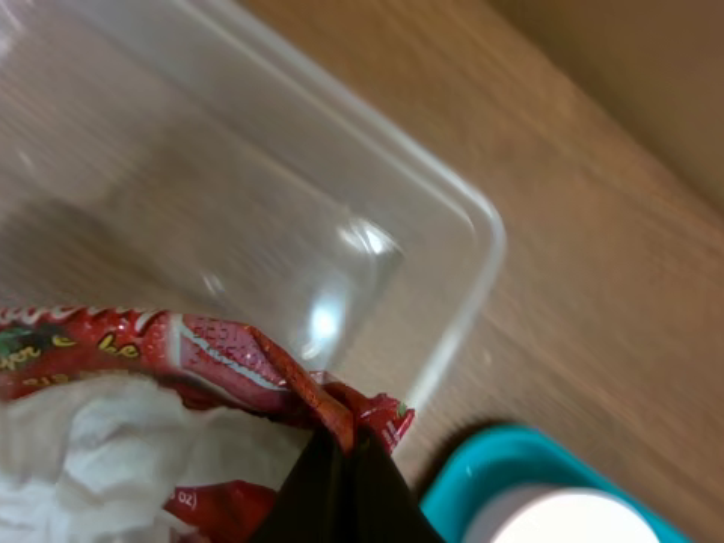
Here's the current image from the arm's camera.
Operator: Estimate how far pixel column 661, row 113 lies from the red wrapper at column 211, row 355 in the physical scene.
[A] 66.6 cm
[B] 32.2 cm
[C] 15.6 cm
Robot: B
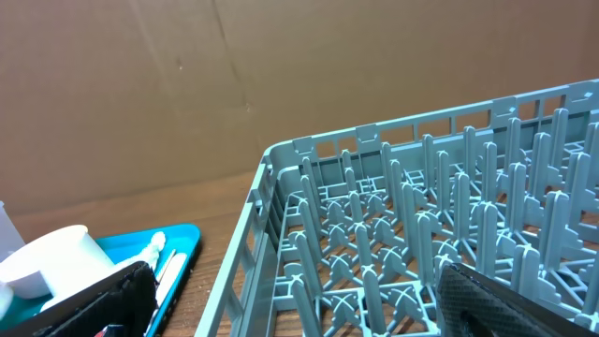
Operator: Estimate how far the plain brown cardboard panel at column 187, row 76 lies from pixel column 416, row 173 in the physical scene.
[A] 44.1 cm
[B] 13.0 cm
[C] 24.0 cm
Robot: A
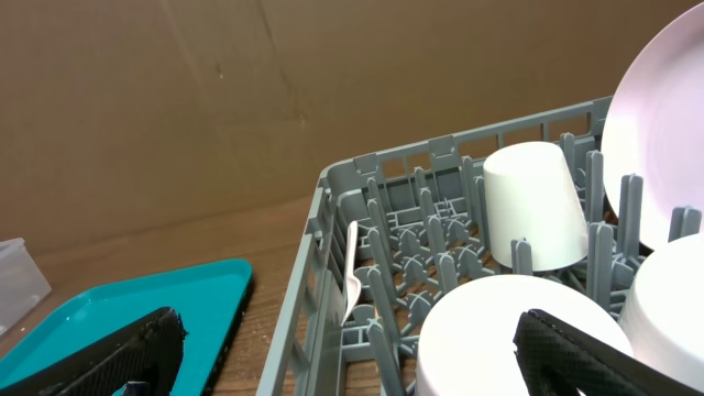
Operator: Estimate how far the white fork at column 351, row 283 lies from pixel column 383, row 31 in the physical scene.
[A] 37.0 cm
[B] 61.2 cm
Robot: A
